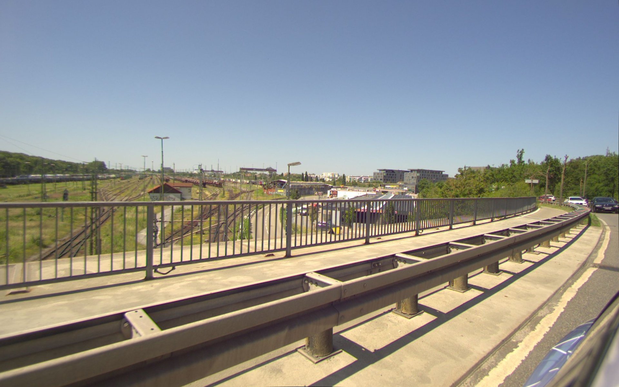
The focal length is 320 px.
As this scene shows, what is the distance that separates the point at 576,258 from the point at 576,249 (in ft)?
4.23

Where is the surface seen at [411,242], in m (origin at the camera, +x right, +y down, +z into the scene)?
(2.52, 1.20, 7.58)

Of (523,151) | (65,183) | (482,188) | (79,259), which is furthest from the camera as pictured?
(523,151)

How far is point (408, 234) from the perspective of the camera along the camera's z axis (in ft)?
29.2

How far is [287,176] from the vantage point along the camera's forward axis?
19034mm

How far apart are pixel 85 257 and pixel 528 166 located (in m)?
64.4

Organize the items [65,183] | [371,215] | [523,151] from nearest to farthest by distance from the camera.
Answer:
1. [371,215]
2. [65,183]
3. [523,151]

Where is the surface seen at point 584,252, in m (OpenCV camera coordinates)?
(6.50, 1.41, 7.45)

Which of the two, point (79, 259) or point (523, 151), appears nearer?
point (79, 259)

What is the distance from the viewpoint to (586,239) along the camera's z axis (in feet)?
31.0

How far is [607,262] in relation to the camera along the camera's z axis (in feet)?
22.4

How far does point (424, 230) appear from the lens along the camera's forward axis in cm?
978

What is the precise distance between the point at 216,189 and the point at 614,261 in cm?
5091

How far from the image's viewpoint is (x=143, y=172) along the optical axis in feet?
199

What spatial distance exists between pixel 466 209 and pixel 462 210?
1.19ft

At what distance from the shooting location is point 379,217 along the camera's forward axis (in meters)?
7.59

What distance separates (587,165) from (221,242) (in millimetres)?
87302

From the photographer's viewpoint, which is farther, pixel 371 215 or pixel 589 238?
pixel 589 238

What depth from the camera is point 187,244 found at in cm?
4386

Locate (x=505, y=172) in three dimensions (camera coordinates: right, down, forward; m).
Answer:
(39.79, -3.34, 63.75)

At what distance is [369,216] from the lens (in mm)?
7352

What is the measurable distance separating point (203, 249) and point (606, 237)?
3924cm

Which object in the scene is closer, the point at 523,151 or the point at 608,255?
the point at 608,255
